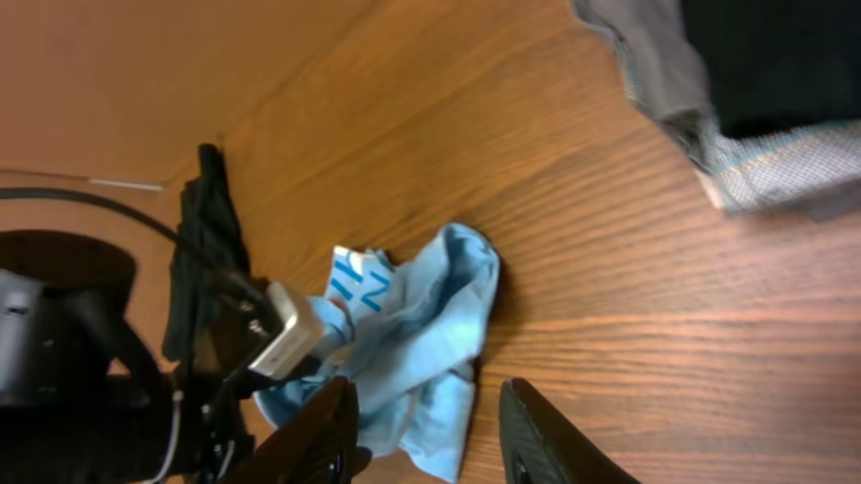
L/R offset to the black garment at pixel [778, 46]: 12.2 centimetres right
measured depth of the black garment at pixel [778, 46]: 15.0 centimetres
Gripper-view vertical move to the black garment at pixel [778, 46]: up
